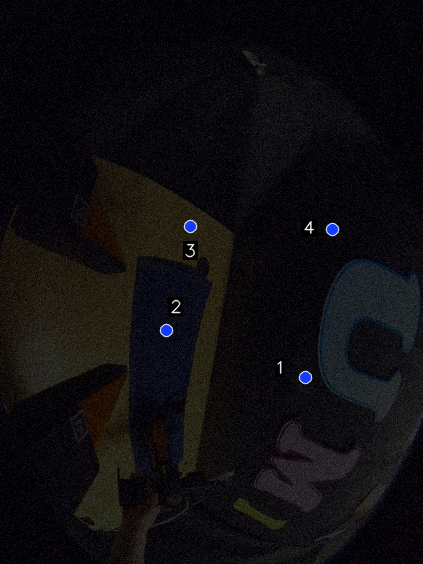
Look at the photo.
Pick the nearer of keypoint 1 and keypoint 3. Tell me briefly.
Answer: keypoint 1
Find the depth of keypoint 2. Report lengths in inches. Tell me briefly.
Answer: Somewhere near 15.3 inches.
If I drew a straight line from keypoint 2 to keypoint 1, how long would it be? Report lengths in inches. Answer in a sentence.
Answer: I get 14.3 inches.
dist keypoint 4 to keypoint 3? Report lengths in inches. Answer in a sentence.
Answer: I get 13.7 inches.
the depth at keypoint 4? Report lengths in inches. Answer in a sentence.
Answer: Its depth is about 11.6 inches.
